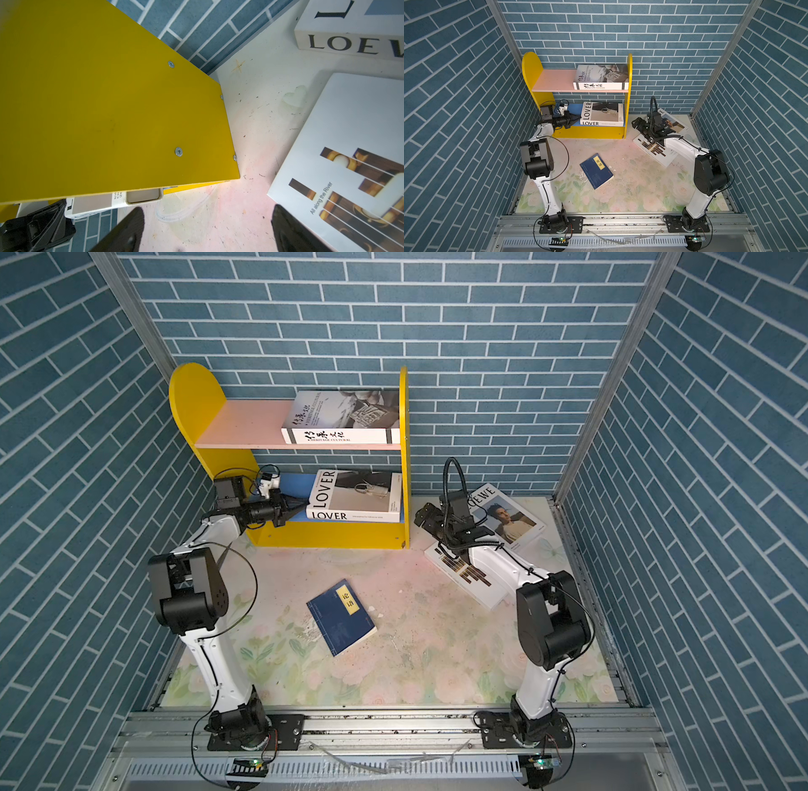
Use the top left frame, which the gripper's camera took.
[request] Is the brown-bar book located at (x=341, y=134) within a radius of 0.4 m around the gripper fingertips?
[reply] yep
